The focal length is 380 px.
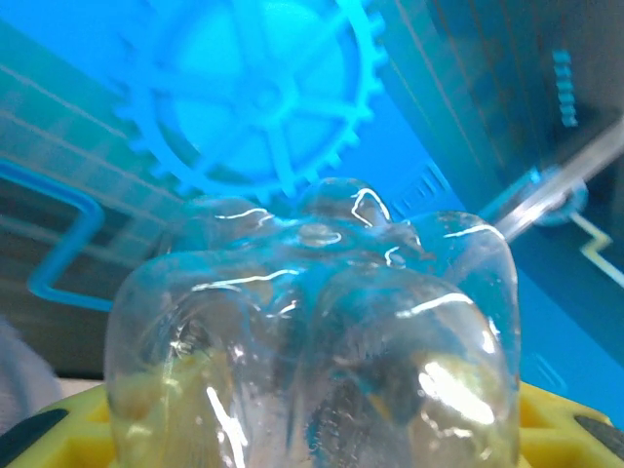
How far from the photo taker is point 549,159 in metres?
0.73

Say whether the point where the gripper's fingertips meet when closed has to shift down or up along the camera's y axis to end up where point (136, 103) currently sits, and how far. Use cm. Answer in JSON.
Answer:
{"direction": "up", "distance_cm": 15.3}

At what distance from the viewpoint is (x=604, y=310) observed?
0.64 m

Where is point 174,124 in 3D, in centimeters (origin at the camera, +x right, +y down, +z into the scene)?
(-13.6, -10.8, 37.4)

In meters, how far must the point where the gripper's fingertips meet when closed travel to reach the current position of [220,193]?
0.39

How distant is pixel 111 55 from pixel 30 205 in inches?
6.69

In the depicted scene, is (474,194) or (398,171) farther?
(474,194)

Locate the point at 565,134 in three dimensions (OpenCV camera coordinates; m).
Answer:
(0.469, -0.184, 0.696)

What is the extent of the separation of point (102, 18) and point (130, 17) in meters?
0.02

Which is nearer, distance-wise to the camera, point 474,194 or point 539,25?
point 539,25

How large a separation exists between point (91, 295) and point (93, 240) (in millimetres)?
93

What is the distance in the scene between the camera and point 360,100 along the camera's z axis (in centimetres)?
45.3

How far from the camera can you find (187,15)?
316mm

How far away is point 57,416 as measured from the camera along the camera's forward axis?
66 mm

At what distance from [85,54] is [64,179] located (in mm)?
124

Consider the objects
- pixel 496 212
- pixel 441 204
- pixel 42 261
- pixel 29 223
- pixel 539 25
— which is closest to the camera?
pixel 29 223

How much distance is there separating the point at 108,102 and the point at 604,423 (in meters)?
0.39

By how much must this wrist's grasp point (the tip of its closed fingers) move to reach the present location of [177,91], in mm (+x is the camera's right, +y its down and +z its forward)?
(-127, -168, 261)

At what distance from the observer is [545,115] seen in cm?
63.1

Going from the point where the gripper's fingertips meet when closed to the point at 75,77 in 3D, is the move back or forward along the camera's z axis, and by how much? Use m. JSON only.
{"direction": "forward", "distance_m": 0.217}

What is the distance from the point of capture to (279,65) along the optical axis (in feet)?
1.25

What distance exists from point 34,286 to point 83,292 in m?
0.05

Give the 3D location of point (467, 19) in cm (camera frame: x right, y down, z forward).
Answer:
(18.1, -24.8, 43.6)

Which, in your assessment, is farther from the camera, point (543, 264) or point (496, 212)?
point (496, 212)

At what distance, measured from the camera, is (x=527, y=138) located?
656 millimetres

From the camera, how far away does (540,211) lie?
2.447 ft

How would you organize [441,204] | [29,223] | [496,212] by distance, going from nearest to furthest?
1. [29,223]
2. [441,204]
3. [496,212]
